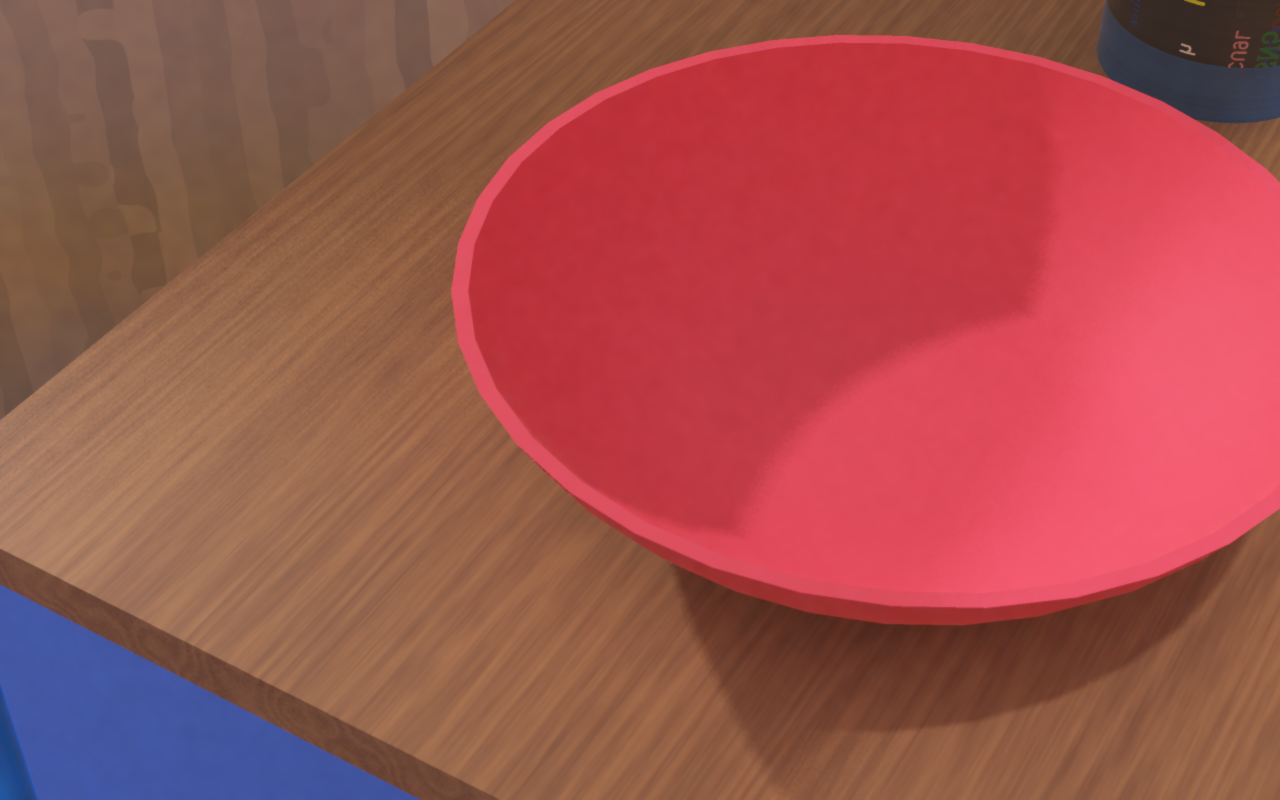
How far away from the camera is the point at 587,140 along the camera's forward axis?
398 mm

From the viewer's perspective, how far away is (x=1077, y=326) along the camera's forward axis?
398 millimetres

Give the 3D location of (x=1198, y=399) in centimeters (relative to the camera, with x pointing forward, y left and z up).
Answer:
(37.2, -10.4, 0.0)

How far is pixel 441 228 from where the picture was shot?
1.416 ft

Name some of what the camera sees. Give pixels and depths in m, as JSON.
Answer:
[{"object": "bowl", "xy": [887, 325], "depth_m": 0.402}]

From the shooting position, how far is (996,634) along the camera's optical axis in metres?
0.35

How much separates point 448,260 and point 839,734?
0.15m

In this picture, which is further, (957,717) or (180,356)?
(180,356)

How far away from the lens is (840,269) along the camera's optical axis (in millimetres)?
414

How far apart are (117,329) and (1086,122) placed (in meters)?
0.20

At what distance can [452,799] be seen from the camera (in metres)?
0.33

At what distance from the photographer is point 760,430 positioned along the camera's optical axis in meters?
0.38

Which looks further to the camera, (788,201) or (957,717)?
(788,201)

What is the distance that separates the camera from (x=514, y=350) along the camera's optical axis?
0.36 m

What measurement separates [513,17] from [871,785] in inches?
9.59

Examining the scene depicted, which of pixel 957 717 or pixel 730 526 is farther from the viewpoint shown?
pixel 730 526

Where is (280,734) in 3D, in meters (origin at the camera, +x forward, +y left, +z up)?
(0.710, 0.128, -0.119)
